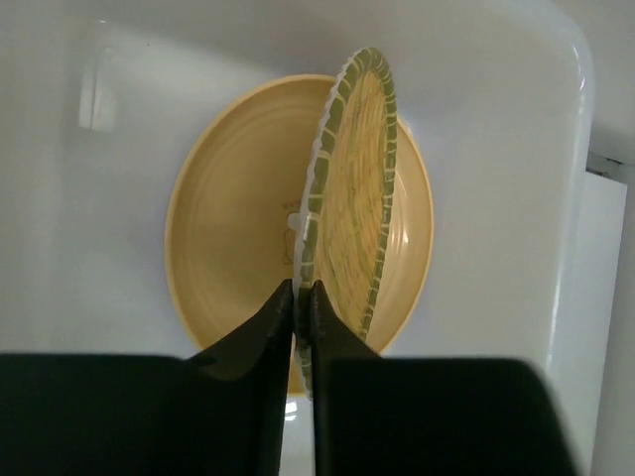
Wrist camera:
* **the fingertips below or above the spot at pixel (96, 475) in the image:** above
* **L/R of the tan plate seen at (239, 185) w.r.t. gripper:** left
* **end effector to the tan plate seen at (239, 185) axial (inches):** 3.1
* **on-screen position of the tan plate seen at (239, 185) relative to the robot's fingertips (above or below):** above
